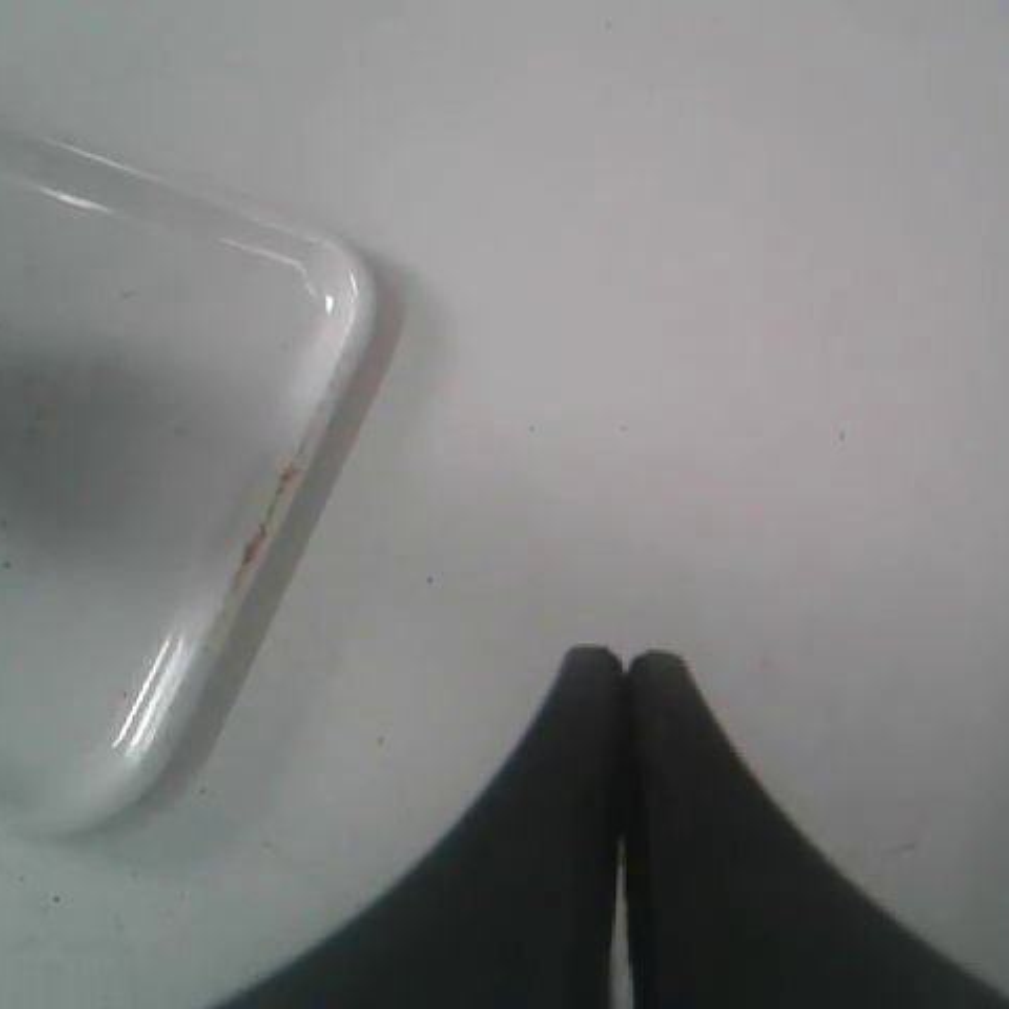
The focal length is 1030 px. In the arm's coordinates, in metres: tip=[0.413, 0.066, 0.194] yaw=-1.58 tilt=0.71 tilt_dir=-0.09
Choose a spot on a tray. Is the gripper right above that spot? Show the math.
Tray: at (158, 337)
Going straight down, the gripper lands at: (557, 796)
Gap right in the image ~ -0.129 m
Gap up in the image ~ 0.134 m
Image right, in the arm's axes = (cos(yaw), sin(yaw)) = (cos(-1.58), sin(-1.58)) = (-0.009, -1.000)
Image up, in the arm's axes = (-sin(yaw), cos(yaw)) = (1.000, -0.009)
Move = gap right * image right + gap up * image up = -0.129 * (-0.009, -1.000) + 0.134 * (1.000, -0.009) = (0.135, 0.128) m
Goal = tip + move = (0.413, 0.066) + (0.135, 0.128) = (0.548, 0.194) m
Distance to move = sqrt(0.135**2 + 0.128**2) = 0.186 m
Lined up (within 0.02 m)? 0.186 >= 0.02, so no
